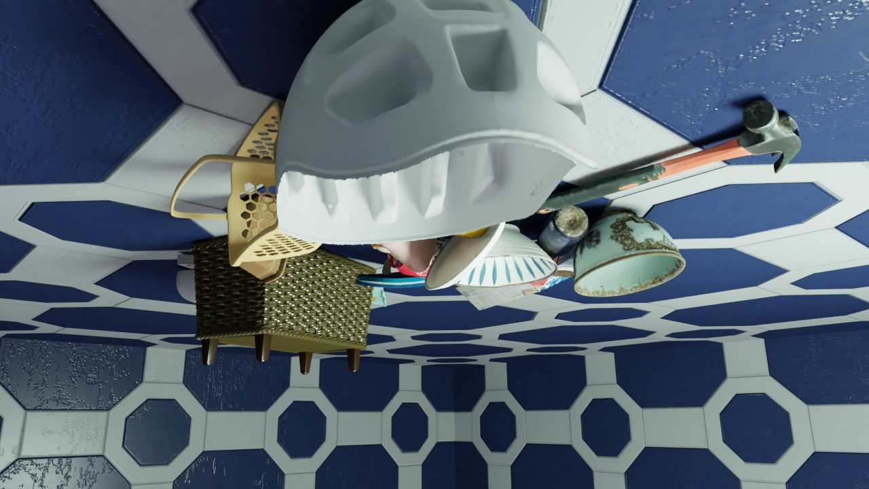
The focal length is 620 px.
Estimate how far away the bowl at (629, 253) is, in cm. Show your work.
Edge pixels: (573, 261), (686, 262)
Real span ≈ 16.7 cm
Span in pixels = √((686 − 573)² + (262 − 261)²) = 113 px
Depth = focal length × real span ÷ span in pixels = 620 × 16.7 ÷ 113 = 91.6 cm
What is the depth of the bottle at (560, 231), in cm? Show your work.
Edge pixels: (582, 209), (544, 251)
Real span ≈ 8.5 cm
Span in pixels = √((582 − 544)² + (251 − 209)²) = 57 px
Depth = focal length × real span ÷ span in pixels = 620 × 8.5 ÷ 57 = 92.5 cm
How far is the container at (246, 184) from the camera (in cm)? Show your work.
Edge pixels: (272, 102), (312, 251)
Real span ≈ 15.9 cm
Span in pixels = √((312 − 272)² + (251 − 102)²) = 154 px
Depth = focal length × real span ÷ span in pixels = 620 × 15.9 ÷ 154 = 64.0 cm
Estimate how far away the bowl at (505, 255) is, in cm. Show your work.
Edge pixels: (510, 224), (460, 285)
Real span ≈ 12.2 cm
Span in pixels = √((510 − 460)² + (285 − 224)²) = 79 px
Depth = focal length × real span ÷ span in pixels = 620 × 12.2 ÷ 79 = 95.7 cm
